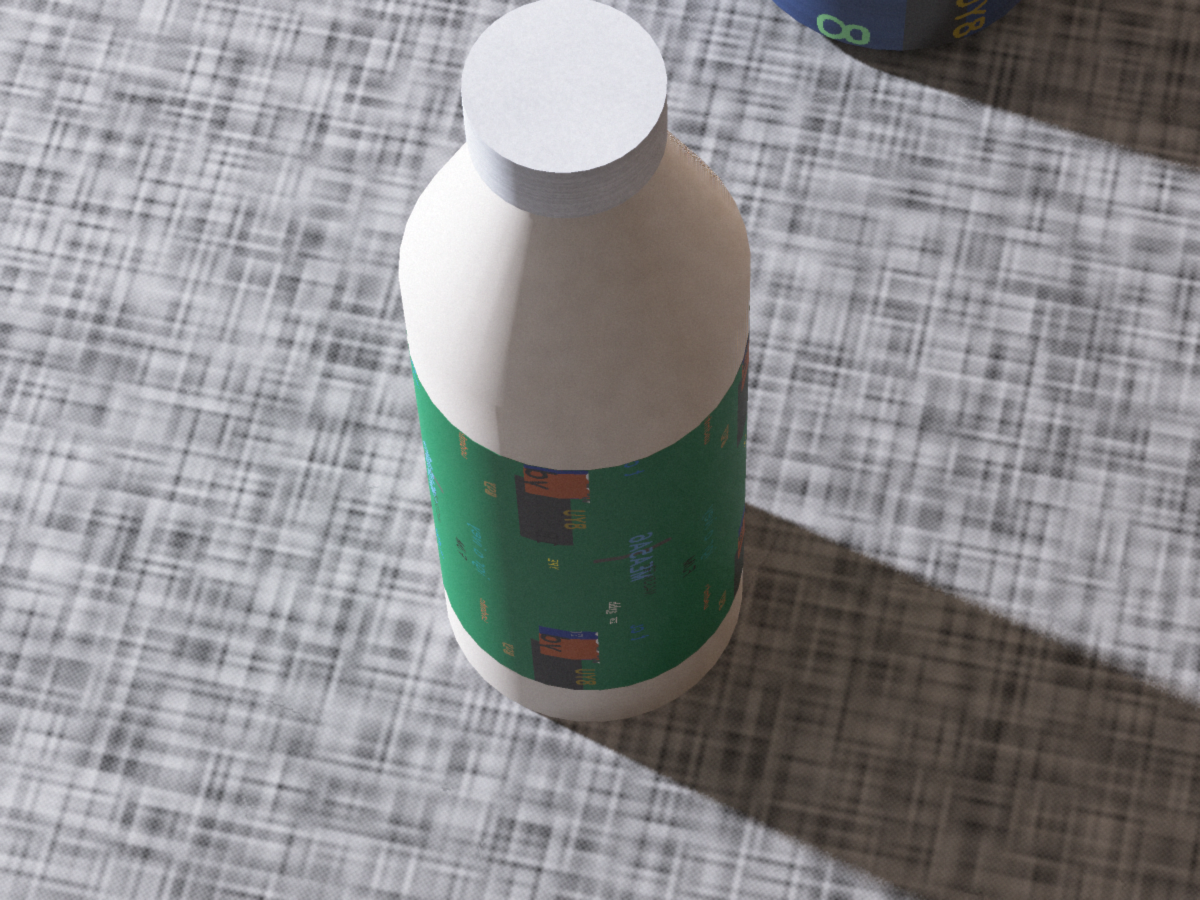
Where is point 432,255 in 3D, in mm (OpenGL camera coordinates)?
(-26, 30, -574)

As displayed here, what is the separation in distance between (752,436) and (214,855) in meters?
0.13

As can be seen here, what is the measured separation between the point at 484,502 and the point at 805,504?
0.11 meters

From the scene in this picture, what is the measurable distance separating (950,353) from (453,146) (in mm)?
108

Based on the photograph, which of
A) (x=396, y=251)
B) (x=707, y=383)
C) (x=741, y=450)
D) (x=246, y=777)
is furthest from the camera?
(x=396, y=251)

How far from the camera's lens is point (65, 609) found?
0.70 m

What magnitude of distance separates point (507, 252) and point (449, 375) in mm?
30

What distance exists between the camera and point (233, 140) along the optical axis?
741 mm

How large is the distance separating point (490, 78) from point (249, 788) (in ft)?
0.61

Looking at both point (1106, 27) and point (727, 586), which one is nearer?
point (727, 586)

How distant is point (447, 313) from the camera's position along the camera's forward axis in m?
0.57

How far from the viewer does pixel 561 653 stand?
656 mm

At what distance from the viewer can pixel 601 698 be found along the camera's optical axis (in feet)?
2.21

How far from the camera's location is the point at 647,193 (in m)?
0.56

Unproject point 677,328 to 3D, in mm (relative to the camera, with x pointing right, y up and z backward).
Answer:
(12, 19, -571)

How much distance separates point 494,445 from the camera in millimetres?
590

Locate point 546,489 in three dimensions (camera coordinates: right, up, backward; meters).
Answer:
(-0.009, -0.006, -0.598)

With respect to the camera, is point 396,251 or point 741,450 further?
point 396,251

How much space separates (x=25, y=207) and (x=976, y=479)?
0.20 m

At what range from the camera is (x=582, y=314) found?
0.56 meters

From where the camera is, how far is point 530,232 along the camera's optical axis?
55.3cm

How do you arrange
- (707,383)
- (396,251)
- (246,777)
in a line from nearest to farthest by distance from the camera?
(707,383), (246,777), (396,251)

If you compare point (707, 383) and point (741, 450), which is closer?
point (707, 383)
